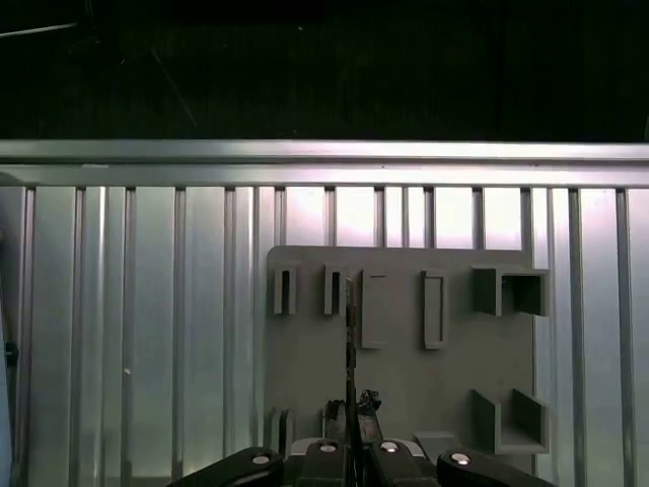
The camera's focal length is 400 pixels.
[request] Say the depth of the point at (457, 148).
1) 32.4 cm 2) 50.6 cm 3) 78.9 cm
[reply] 1)
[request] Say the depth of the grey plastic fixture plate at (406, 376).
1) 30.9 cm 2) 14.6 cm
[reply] 1)
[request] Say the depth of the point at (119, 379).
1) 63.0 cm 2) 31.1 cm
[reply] 2)
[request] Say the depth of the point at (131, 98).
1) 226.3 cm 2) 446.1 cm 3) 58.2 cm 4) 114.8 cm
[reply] 4)
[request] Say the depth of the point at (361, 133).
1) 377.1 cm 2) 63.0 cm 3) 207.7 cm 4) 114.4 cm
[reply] 4)
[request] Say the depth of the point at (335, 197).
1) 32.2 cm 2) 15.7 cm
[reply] 1)
